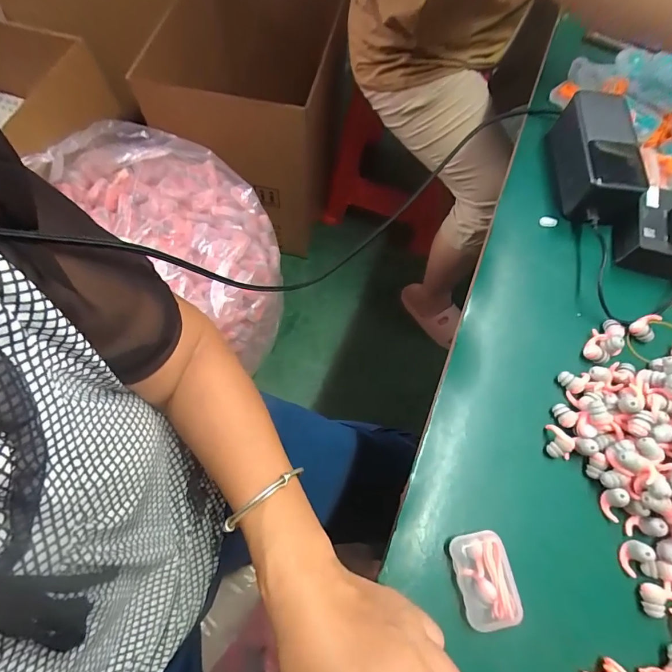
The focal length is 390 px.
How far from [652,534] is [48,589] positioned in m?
0.39

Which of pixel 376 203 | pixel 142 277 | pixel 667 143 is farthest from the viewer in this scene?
pixel 376 203

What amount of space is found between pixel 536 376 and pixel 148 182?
831mm

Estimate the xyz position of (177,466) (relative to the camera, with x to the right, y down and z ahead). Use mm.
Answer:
(-134, 111, 333)

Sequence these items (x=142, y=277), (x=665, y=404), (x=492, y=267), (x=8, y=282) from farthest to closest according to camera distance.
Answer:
(x=492, y=267)
(x=665, y=404)
(x=142, y=277)
(x=8, y=282)

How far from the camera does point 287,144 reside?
86.0 centimetres

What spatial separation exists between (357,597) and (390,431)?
0.34 metres

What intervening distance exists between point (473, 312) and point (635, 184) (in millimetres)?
183

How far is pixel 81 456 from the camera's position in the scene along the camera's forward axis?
22.8 centimetres

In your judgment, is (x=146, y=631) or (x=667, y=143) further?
(x=667, y=143)

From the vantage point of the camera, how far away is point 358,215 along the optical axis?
1.12 meters

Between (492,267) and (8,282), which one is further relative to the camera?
(492,267)

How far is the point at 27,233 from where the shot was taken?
0.599 feet

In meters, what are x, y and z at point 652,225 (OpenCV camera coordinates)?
(0.287, -0.100, 0.363)

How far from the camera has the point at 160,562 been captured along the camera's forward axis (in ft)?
1.00

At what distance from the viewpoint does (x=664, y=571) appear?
0.28 meters

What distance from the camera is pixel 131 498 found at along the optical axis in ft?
0.86

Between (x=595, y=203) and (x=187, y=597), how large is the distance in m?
0.50

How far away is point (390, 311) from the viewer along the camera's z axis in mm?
1109

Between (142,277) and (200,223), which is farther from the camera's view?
(200,223)

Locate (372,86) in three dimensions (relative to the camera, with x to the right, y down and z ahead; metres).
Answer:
(0.066, -0.460, 0.724)

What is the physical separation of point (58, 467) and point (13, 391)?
0.05 meters

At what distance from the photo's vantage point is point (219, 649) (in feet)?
1.46
